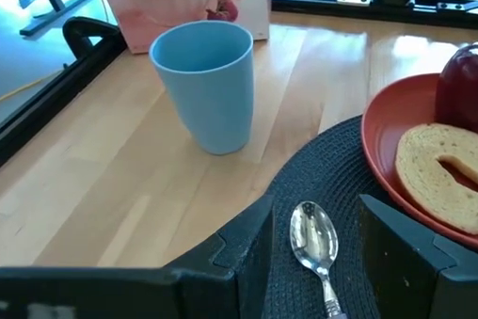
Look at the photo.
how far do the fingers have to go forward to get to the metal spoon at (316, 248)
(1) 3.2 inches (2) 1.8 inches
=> 1
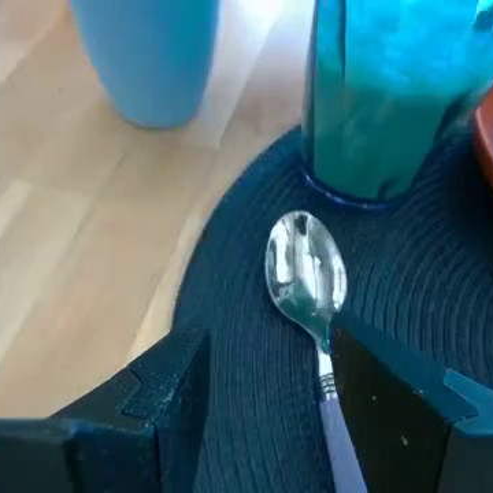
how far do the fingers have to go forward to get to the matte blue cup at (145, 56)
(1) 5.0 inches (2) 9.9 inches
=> 1
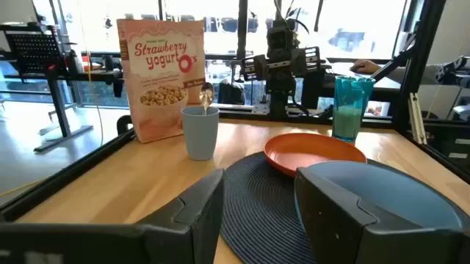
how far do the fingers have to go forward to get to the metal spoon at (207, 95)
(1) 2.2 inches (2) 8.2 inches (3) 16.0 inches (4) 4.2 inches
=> 3
